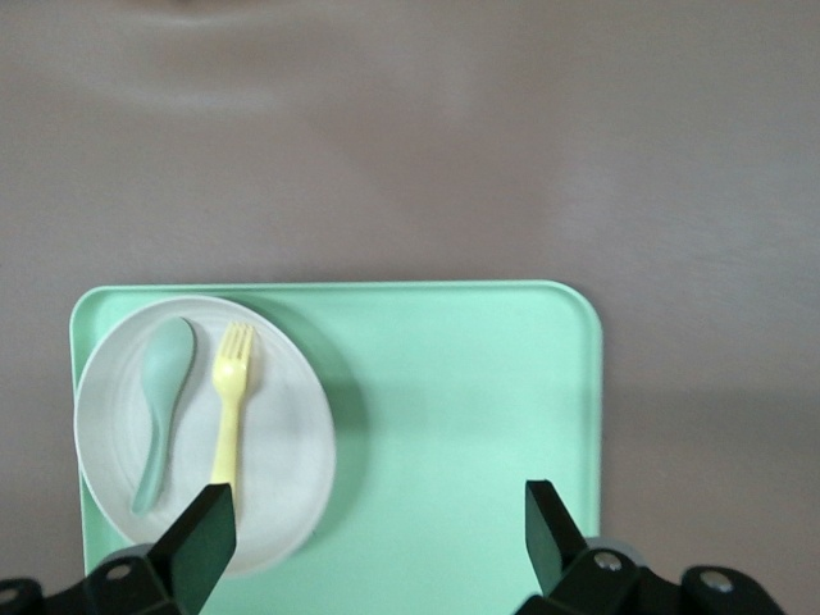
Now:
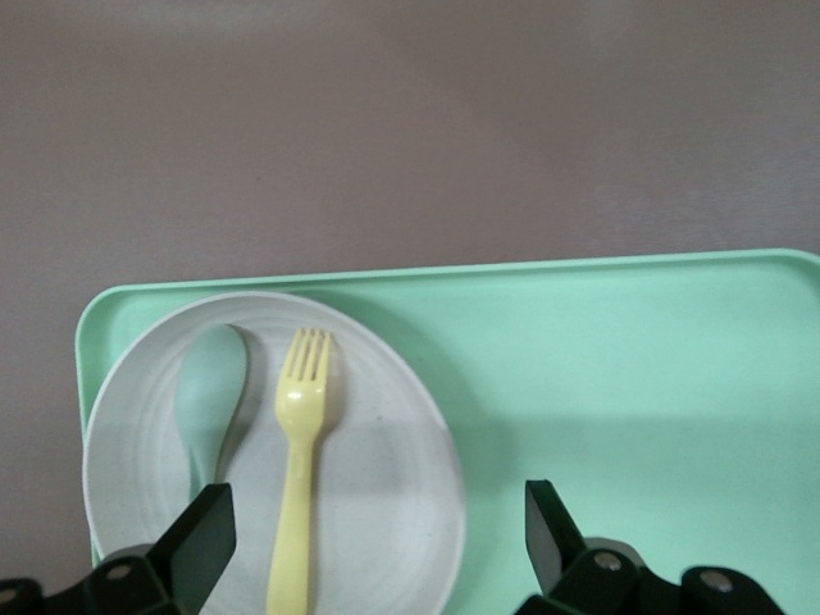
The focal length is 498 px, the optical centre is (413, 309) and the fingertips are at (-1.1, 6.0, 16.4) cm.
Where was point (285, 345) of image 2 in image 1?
[220, 333]
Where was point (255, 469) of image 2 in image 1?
[198, 421]
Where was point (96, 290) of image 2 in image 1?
[86, 287]
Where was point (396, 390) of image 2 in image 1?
[296, 367]
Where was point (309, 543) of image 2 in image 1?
[236, 473]
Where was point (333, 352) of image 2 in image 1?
[255, 339]
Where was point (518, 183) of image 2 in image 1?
[386, 226]
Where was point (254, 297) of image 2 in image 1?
[199, 300]
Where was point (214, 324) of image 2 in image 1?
[171, 316]
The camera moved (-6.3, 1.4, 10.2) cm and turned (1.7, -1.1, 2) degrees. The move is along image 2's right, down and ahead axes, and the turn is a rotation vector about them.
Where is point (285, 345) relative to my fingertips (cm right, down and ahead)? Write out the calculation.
Same point in image 1: (220, 333)
Lens distortion: small
Corrected for the turn = (220, 333) rotated by (-1.7, 1.1, -2) degrees = (232, 354)
Parallax in x = 232 - 285 = -53 px
Pixels from centre = 232 - 413 = -181 px
Depth = (focal length × move right - pixels from centre × move ahead) / parallax = (498 × (-6.3) - (-181) × 10.2) / (-53) = (-3137.4 - (-1846.2)) / (-53) = -1291.2 / (-53) = 24.4 cm
Right of the camera = (x - centre x) × depth / focal length = (285 - 413) × 24.4 / 498 = -6.3 cm
Down from the camera = (y - centre y) × depth / focal length = (345 - 309) × 24.4 / 498 = 1.8 cm
Offset = (right, down, depth) - fingertips = (-6.3, 1.8, 24.4) - (-1.1, 6.0, 16.4) = (-5.2, -4.2, 8.0) cm
Is that point where the fingertips would close? no
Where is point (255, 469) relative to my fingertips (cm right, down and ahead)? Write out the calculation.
Same point in image 1: (198, 421)
Lens distortion: small
Corrected for the turn = (198, 421) rotated by (-1.7, 1.1, -2) degrees = (212, 443)
Parallax in x = 212 - 255 = -43 px
Pixels from centre = 212 - 413 = -201 px
Depth = (focal length × move right - pixels from centre × move ahead) / parallax = (498 × (-6.3) - (-201) × 10.2) / (-43) = (-3137.4 - (-2050.2)) / (-43) = -1087.2 / (-43) = 25.3 cm
Right of the camera = (x - centre x) × depth / focal length = (255 - 413) × 25.3 / 498 = -8.0 cm
Down from the camera = (y - centre y) × depth / focal length = (469 - 309) × 25.3 / 498 = 8.1 cm
Offset = (right, down, depth) - fingertips = (-8.0, 8.1, 25.3) - (-1.1, 6.0, 16.4) = (-6.9, 2.1, 8.9) cm
Is that point where the fingertips would close? no
